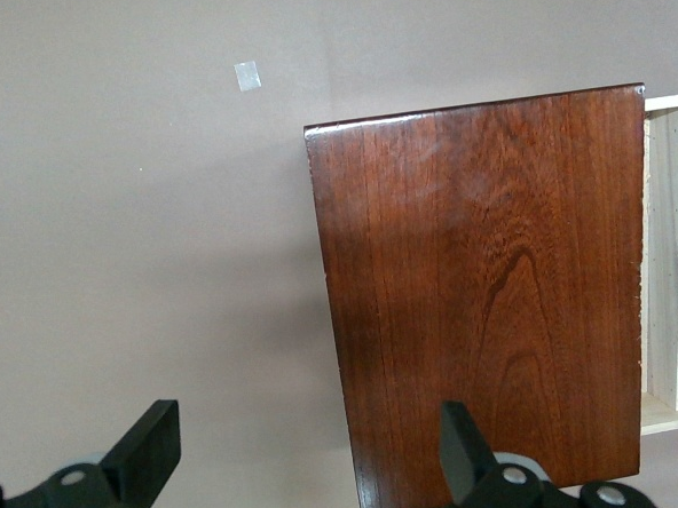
Question: fingertips—the spot located at (482, 284) distance? In centimeters, please.
Answer: 22.7 cm

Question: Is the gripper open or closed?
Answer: The gripper is open.

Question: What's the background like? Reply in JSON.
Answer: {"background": "plain wall", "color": "grayish beige"}

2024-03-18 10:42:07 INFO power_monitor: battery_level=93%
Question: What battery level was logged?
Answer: 93%

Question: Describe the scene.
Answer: A glossy reddish-brown wooden panel, which looks like a cabinet door, stands in front of a plain wall, with part of a pale wooden frame visible behind it on the right. Two black gripper fingers reach in from the bottom edge, and a small pale square is stuck to the wall near the top.

